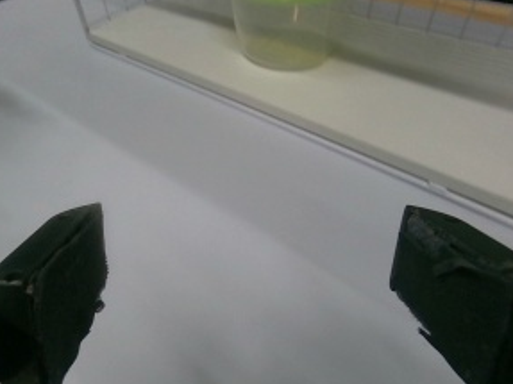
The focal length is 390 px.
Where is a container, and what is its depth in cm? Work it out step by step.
Pixel: (281, 22)
Opposite edges: (236, 33), (327, 33)
Span in the image = 327 - 236 = 91 px
True span ~ 6.7 cm
Distance from the camera = focal length * true span / span in the image = 390 * 6.7 / 91 = 28.7 cm
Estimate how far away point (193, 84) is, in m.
0.314
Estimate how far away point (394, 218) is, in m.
0.211
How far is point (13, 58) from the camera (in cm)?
38.5
